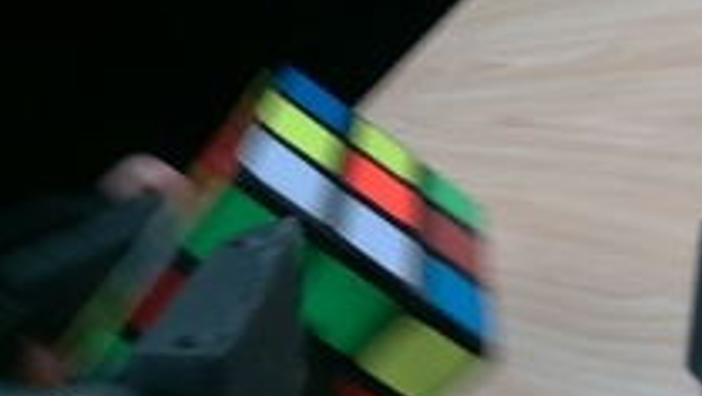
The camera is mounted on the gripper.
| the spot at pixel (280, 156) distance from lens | 5 inches |
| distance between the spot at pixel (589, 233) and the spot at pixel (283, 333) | 9 inches |
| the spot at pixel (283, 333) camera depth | 3 inches |
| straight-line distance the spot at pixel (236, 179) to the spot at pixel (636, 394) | 6 inches |
